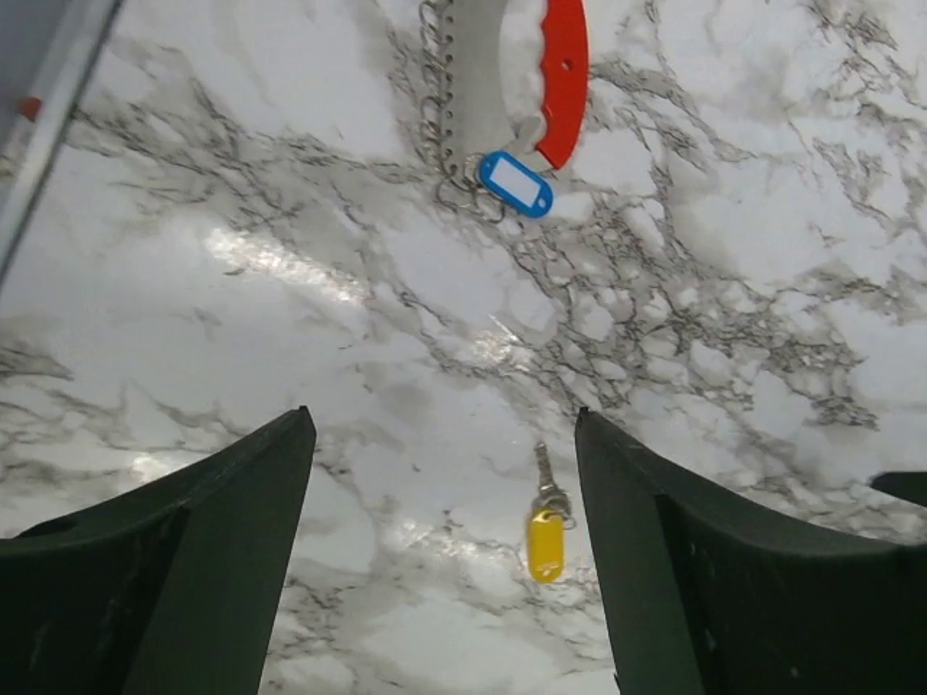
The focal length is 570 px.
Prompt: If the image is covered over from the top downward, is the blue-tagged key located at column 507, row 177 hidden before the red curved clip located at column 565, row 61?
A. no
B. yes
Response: A

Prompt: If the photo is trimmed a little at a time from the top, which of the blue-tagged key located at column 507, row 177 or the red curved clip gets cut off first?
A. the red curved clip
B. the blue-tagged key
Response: A

